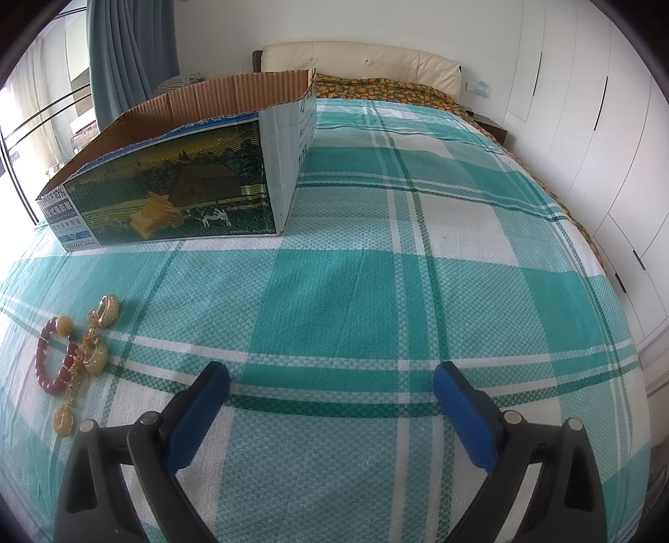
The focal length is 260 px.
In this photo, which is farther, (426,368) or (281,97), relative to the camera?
(281,97)

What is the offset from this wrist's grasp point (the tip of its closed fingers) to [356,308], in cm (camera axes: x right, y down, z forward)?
(1.3, -2.6, 0.4)

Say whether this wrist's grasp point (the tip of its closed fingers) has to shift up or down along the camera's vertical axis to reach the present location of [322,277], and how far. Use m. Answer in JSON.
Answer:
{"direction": "up", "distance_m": 0.043}

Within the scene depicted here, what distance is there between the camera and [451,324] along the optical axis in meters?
0.126

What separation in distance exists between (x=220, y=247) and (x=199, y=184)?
0.047 meters

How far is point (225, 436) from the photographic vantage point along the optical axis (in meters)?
0.093

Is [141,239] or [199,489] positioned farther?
[141,239]

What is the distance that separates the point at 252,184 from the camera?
135 mm

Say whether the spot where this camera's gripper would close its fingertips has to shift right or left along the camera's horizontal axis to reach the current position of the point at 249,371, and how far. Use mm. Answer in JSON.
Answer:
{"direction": "left", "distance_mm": 39}

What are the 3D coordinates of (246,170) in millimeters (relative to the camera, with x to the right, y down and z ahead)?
(-46, -66, 127)

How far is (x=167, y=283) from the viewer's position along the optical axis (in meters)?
0.144

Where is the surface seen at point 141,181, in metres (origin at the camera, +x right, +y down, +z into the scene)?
(-0.122, -0.070, 0.123)

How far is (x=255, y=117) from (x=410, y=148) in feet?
0.740

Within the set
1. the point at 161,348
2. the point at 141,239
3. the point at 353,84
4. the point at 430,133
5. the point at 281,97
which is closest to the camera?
the point at 161,348

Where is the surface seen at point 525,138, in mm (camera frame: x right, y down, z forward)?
(1737, -1335, 1475)

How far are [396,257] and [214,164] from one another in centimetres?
12.2

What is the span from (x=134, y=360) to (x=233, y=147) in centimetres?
13.0

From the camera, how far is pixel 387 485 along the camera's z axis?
0.264 ft

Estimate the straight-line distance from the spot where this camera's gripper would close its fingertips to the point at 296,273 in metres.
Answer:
0.053

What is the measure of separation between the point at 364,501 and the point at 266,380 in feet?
0.229

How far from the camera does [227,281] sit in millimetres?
145

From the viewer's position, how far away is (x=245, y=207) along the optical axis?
0.486 feet

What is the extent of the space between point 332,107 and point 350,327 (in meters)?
0.453

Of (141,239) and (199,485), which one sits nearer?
(199,485)

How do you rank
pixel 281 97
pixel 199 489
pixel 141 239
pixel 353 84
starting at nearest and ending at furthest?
1. pixel 199 489
2. pixel 141 239
3. pixel 281 97
4. pixel 353 84

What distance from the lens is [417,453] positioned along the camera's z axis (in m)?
0.089

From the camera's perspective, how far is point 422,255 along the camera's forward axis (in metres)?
0.156
